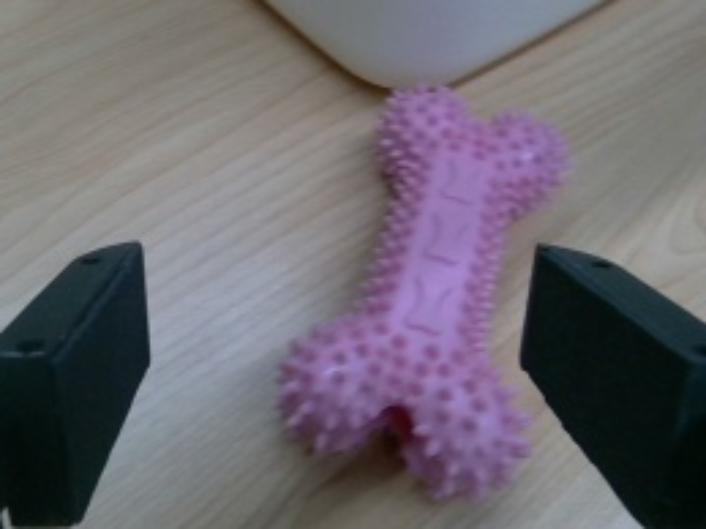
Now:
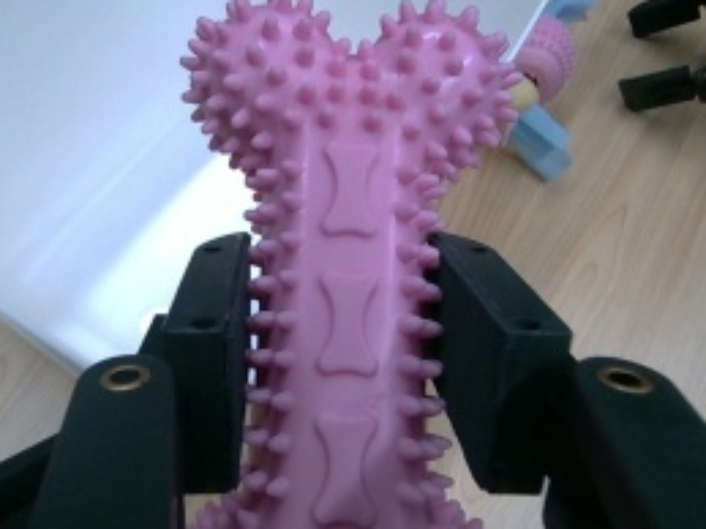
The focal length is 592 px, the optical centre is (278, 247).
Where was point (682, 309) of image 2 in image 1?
out of view
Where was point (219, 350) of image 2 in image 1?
on the gripper
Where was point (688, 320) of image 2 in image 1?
out of view
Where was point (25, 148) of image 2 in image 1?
out of view
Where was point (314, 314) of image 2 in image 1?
moved
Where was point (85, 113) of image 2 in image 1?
out of view
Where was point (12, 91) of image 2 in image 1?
out of view
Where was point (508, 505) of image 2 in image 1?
out of view
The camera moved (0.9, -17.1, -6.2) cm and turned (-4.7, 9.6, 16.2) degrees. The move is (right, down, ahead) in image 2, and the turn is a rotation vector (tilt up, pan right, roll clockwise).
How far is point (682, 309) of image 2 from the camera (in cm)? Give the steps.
In image 1: out of view, so can't triangulate
Depth ~ 32.0 cm
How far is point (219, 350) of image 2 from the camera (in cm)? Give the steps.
In image 1: it moves with the camera, so can't triangulate
Depth ~ 7.0 cm
